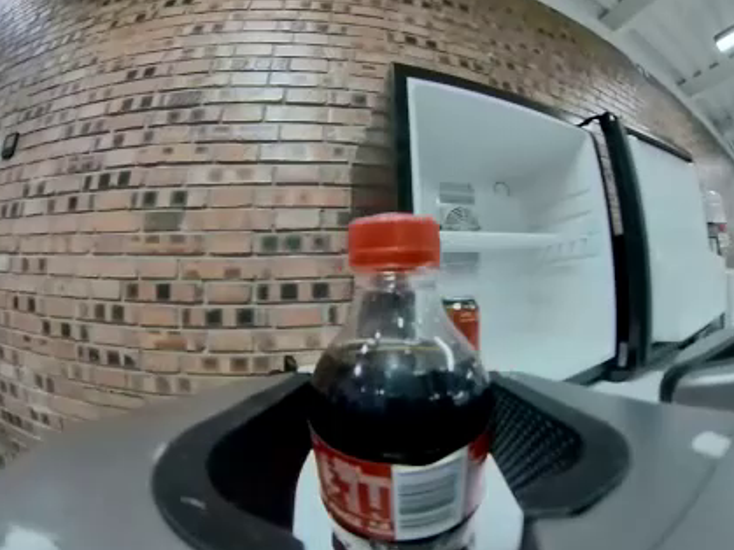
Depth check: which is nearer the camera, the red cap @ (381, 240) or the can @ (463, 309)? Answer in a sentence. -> Between the red cap @ (381, 240) and the can @ (463, 309), the one closer to the camera is the red cap.
